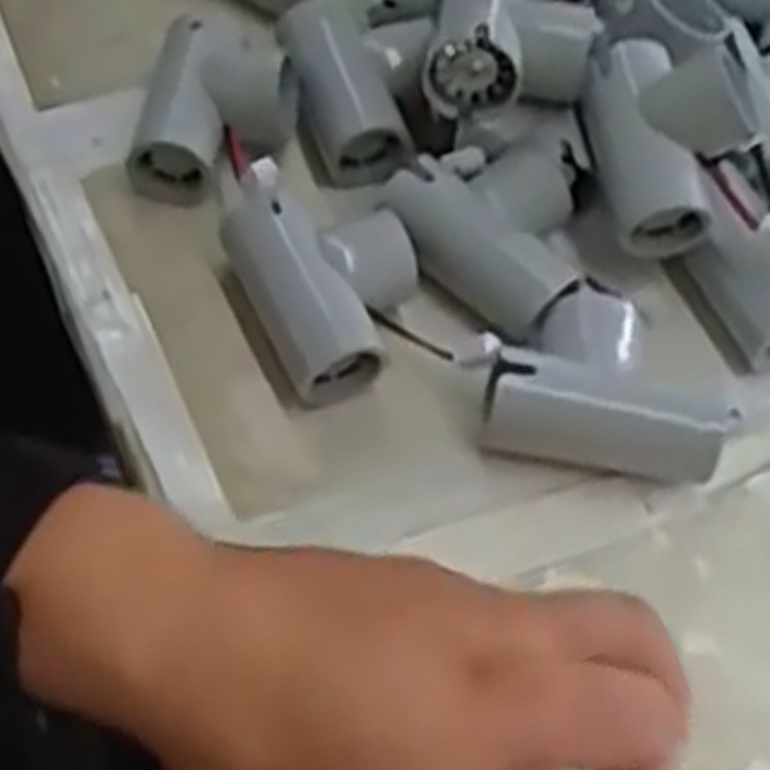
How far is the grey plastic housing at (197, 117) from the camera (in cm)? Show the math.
Edge pixels: (187, 15), (187, 204)
Physical span ≈ 7.3 cm
Span in the image = 204 - 15 = 189 px
Focal length ≈ 1480 px
Depth = focal length × physical span / span in the image = 1480 × 7.3 / 189 = 57.2 cm
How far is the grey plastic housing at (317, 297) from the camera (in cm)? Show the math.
Edge pixels: (389, 211), (303, 402)
Physical span ≈ 7.4 cm
Span in the image = √((389 - 303)² + (402 - 211)²) = 209 px
Depth = focal length × physical span / span in the image = 1480 × 7.4 / 209 = 52.4 cm
